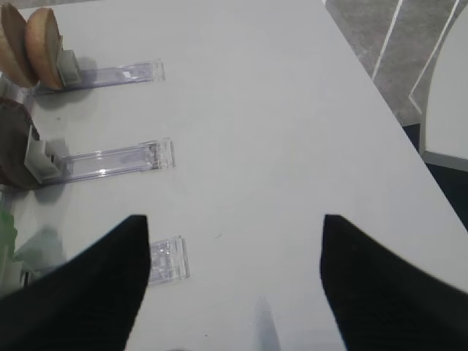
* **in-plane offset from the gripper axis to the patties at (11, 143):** 17.5 centimetres to the left and 2.1 centimetres down
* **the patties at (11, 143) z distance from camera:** 28.3 centimetres
